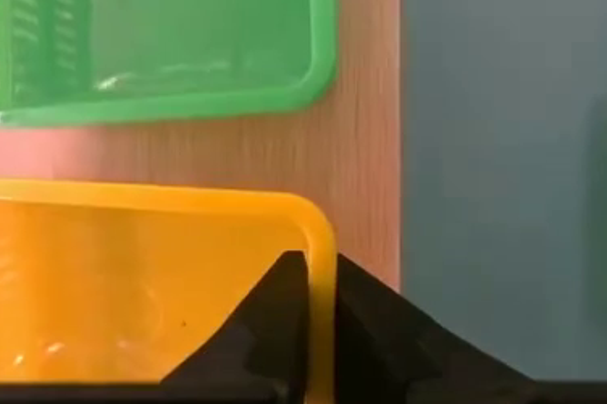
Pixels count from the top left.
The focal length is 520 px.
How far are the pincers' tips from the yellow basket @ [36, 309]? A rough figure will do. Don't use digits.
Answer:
One hundred thirty-eight millimetres.
